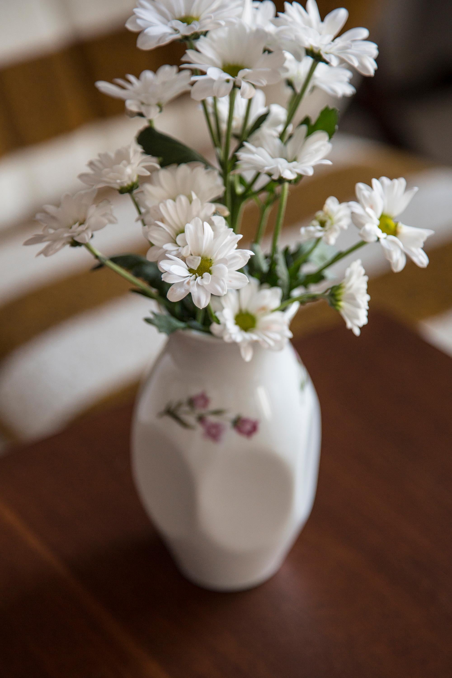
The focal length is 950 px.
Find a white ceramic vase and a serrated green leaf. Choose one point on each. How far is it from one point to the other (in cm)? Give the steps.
White ceramic vase: pixel (226, 458), depth ≈ 56.5 cm
Serrated green leaf: pixel (168, 148), depth ≈ 52.0 cm
Difference in the image plane ≈ 17.7 cm
Depth difference = 56.5 - 52.0 = 4.5 cm
Total distance = sqrt(difference in the image plane^2 + depth difference^2) = sqrt(17.7^2 + 4.5^2) = 18.3 cm
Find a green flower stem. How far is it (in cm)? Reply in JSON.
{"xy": [227, 158], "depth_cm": 50.5}
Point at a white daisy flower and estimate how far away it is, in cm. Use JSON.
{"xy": [233, 63], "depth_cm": 48.5}
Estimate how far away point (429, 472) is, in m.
0.711
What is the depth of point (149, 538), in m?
0.681
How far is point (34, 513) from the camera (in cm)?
69.4
